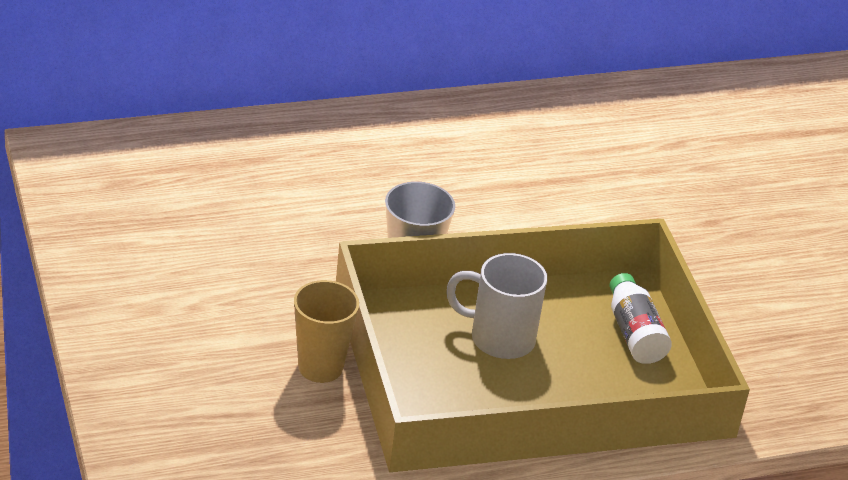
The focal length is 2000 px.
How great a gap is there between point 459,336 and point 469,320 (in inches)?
1.25

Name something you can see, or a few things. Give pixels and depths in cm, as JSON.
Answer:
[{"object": "mug", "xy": [504, 304], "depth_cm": 225.2}, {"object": "cup", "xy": [324, 328], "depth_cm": 218.1}]

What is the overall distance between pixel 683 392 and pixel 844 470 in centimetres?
117.7

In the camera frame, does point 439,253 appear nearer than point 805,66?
Yes

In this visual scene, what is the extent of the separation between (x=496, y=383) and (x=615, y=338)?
170mm

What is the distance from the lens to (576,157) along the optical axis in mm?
2623

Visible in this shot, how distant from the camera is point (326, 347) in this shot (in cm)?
220.3

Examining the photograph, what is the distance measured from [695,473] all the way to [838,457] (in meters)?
0.179

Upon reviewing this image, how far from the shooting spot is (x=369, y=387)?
2216 mm

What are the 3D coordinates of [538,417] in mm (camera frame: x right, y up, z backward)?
(123, -190, -2147)

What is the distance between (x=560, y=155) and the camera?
2623 millimetres

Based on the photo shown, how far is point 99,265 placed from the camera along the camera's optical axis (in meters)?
2.363

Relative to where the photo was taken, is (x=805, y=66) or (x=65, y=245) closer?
(x=65, y=245)

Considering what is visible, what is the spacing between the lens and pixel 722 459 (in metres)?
2.214

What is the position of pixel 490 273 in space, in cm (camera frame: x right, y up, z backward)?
(7.6, -3.9, -230.3)

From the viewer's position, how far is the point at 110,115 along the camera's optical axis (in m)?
2.583

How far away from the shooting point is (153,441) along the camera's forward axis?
2.149 metres

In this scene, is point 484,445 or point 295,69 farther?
point 295,69
